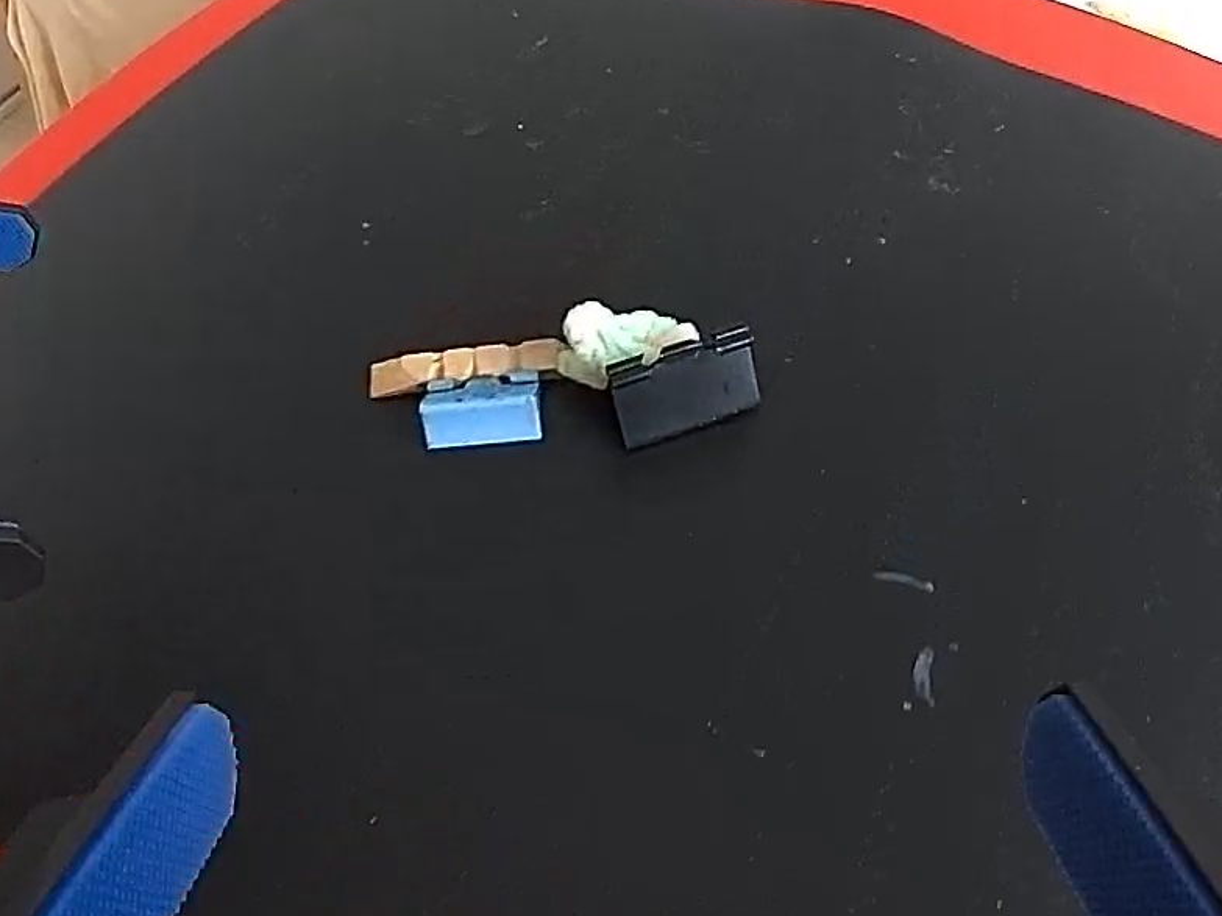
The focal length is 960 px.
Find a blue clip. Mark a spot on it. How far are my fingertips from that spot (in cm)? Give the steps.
Where the fingertips would meet: pixel (630, 698), depth ~ 12.9 cm
Blue clip: pixel (462, 411), depth ~ 25.5 cm
Forward = object depth - fingertip depth = 25.5 - 12.9 = 12.6 cm
Right of the fingertips ~ -4.4 cm
Down from the fingertips ~ -4.3 cm
Distance = sqrt(forward**2 + right**2 + down**2) = sqrt(12.6**2 + (-4.4)**2 + (-4.3)**2) = 14.0 cm
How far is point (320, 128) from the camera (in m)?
0.359
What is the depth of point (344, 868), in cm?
19.2
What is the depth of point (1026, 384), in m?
0.264
